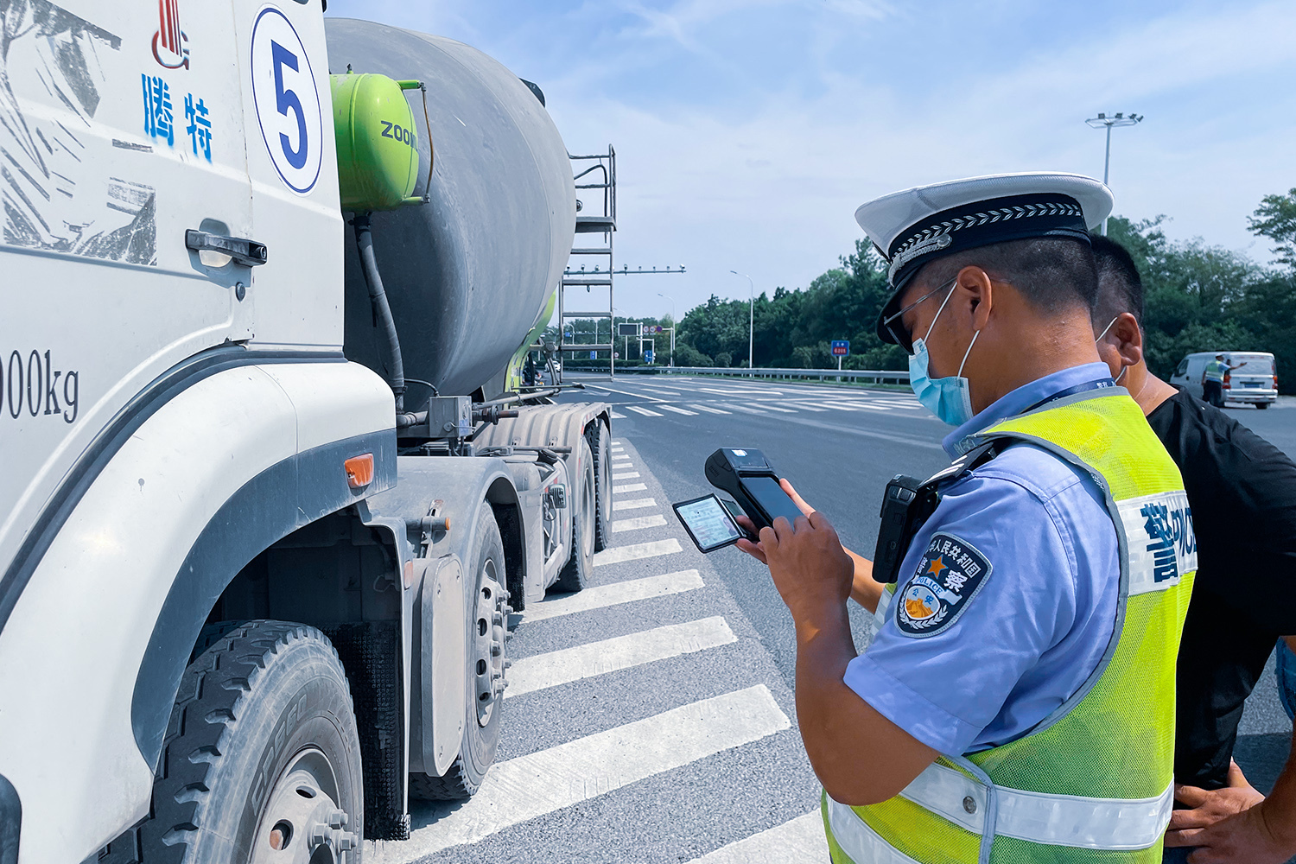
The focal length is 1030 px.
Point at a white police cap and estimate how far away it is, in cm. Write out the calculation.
Location: (977, 219)
Opposite edges: (871, 240), (1109, 191)
Size in pixels = √((1109 − 871)² + (240 − 191)²) = 243 px
Actual size ≈ 26.2 cm
Distance from the camera = focal length × actual size ÷ size in pixels = 1030 × 26.2 ÷ 243 = 111.1 cm
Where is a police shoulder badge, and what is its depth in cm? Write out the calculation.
Location: (940, 586)
Opposite edges: (906, 635), (969, 544)
Size in pixels = √((969 − 906)² + (635 − 544)²) = 111 px
Actual size ≈ 10.0 cm
Distance from the camera = focal length × actual size ÷ size in pixels = 1030 × 10.0 ÷ 111 = 92.8 cm
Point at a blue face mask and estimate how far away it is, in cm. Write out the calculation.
Location: (941, 389)
Opposite edges: (945, 295), (950, 425)
Size in pixels = √((950 − 945)² + (425 − 295)²) = 130 px
Actual size ≈ 15.3 cm
Distance from the camera = focal length × actual size ÷ size in pixels = 1030 × 15.3 ÷ 130 = 121.2 cm
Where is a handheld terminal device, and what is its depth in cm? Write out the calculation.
Location: (746, 496)
Opposite edges: (689, 534), (772, 472)
Size in pixels = √((772 − 689)² + (534 − 472)²) = 104 px
Actual size ≈ 12.9 cm
Distance from the camera = focal length × actual size ÷ size in pixels = 1030 × 12.9 ÷ 104 = 127.8 cm
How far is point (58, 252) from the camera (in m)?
0.929
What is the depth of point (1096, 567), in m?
0.922
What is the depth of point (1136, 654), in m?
0.949
